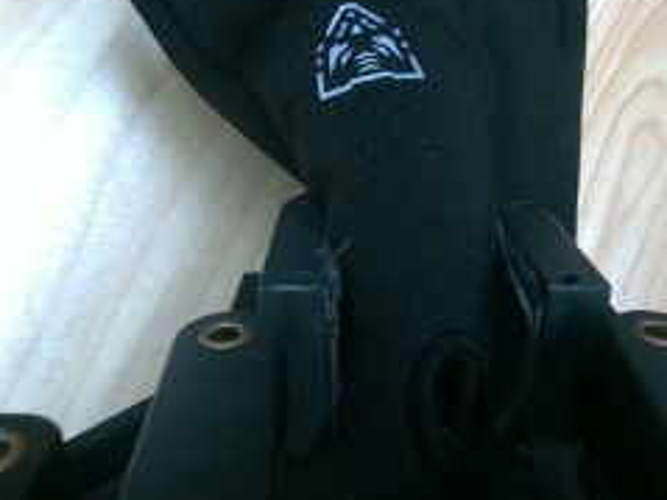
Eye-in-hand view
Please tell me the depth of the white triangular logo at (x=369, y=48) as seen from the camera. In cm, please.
about 9.4 cm
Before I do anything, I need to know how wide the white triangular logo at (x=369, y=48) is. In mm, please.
about 14 mm
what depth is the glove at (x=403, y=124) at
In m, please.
about 0.091 m
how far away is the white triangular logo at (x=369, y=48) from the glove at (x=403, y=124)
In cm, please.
about 1.4 cm
